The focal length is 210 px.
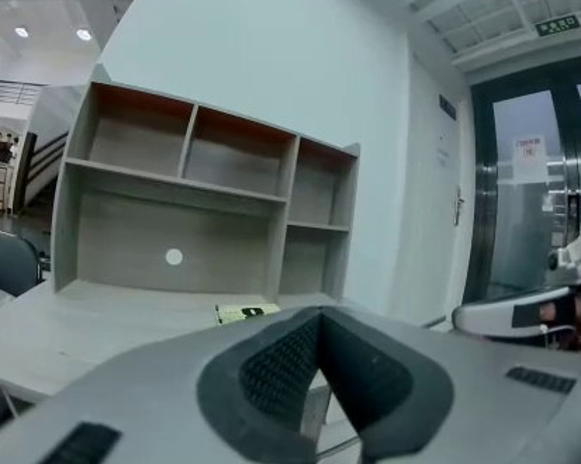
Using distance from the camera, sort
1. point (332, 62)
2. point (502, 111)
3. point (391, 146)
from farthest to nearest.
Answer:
point (502, 111) → point (391, 146) → point (332, 62)

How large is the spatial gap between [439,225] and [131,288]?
1728mm

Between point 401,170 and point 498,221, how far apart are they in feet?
4.647

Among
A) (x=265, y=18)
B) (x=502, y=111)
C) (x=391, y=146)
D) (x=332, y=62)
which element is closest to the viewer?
(x=265, y=18)

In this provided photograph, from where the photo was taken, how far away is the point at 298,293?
814mm

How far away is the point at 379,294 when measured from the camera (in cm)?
103.3

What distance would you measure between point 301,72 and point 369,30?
2.043 ft

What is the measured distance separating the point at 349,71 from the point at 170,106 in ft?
2.599

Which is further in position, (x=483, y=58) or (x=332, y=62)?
(x=483, y=58)

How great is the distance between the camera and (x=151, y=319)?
45.2 centimetres

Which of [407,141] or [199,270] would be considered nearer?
[199,270]

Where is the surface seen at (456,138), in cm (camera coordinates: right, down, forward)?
(139.3, -77.2, 136.1)

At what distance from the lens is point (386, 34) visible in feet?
2.854

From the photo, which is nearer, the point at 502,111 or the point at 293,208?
the point at 293,208

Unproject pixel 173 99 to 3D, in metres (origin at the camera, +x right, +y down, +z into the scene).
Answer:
(-0.311, -0.332, 0.457)

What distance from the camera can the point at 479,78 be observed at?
132.6 centimetres

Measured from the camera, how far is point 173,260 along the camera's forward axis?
2.047ft

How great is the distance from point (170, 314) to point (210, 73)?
0.731 metres

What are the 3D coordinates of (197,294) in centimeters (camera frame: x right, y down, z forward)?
(-29.7, 20.2, 65.8)

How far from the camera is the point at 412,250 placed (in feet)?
3.872

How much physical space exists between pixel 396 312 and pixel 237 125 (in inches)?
50.46

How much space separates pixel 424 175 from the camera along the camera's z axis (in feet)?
3.811

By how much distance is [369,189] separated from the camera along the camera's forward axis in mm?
921
